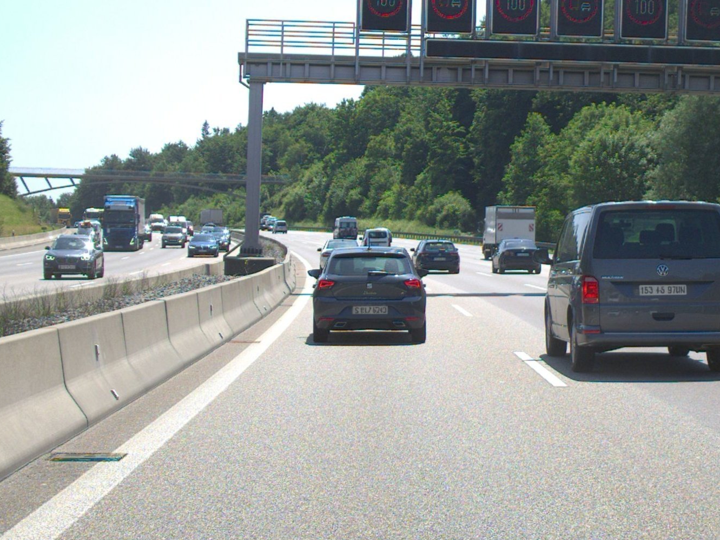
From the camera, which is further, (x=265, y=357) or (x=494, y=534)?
(x=265, y=357)

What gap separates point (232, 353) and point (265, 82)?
102 ft

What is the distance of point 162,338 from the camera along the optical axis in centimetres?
1996

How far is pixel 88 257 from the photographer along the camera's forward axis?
68.7 m

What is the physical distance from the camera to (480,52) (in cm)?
5365

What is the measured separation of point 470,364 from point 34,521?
515 inches

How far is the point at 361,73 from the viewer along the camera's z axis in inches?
2146

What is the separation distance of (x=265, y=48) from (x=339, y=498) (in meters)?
44.6

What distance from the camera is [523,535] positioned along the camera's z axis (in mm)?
9623

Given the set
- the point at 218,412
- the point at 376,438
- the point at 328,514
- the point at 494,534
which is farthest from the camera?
the point at 218,412

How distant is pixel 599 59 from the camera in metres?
56.1

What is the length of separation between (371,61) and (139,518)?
44837mm

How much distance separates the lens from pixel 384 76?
54.5m

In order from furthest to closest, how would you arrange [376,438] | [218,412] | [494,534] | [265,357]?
[265,357] → [218,412] → [376,438] → [494,534]

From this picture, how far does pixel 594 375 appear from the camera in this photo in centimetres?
2095

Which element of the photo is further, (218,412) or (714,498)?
(218,412)

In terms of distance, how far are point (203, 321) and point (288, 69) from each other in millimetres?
31313

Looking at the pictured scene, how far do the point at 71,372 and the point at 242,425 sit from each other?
1.50 meters

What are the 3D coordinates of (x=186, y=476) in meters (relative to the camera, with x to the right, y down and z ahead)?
(-1.13, 1.33, 12.07)

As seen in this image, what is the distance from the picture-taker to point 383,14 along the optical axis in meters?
54.0

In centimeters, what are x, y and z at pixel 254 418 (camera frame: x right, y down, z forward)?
(-90, 126, 1590)

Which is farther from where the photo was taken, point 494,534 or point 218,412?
point 218,412

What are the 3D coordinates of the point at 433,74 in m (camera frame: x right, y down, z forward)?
(2.16, -5.72, 54.56)
